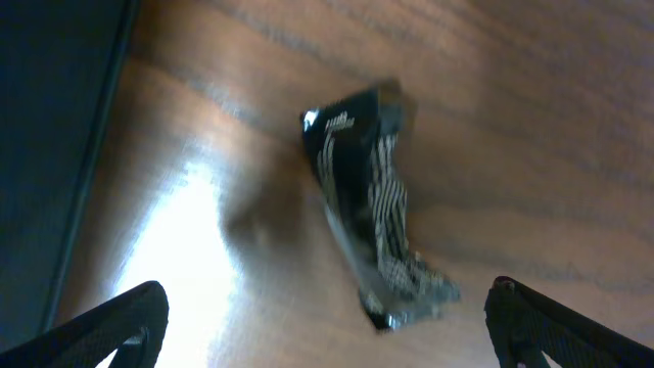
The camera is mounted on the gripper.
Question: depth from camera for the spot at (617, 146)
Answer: 5.0 inches.

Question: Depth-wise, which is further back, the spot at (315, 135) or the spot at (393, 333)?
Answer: The spot at (393, 333).

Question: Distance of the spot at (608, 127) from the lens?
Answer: 4.9 inches.

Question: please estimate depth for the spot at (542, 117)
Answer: 4.8 inches.

